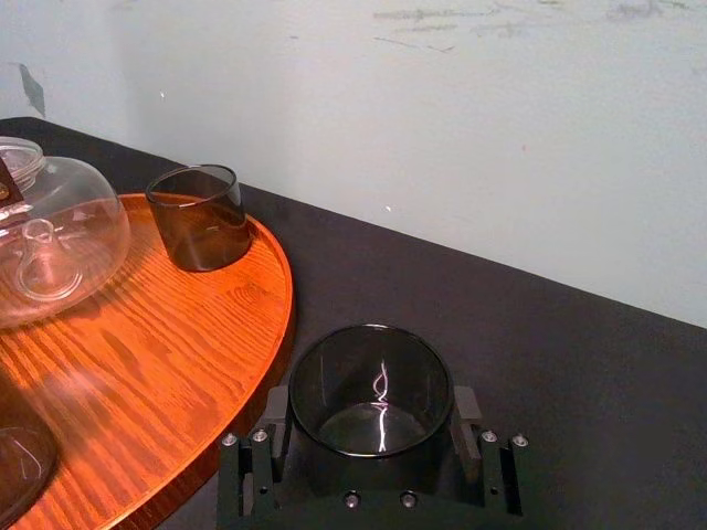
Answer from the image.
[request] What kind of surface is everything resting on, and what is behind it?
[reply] A dark tabletop against a pale, scuffed wall
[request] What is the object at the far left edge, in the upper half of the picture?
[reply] A clear glass teapot
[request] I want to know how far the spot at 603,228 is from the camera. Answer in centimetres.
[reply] Approximately 29.1 centimetres
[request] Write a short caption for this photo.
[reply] A robot gripper holds a dark glass next to a round wooden tray with a clear teapot and other glassware.
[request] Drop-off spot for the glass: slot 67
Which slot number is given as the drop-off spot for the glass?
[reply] The drop-off spot is slot 67.
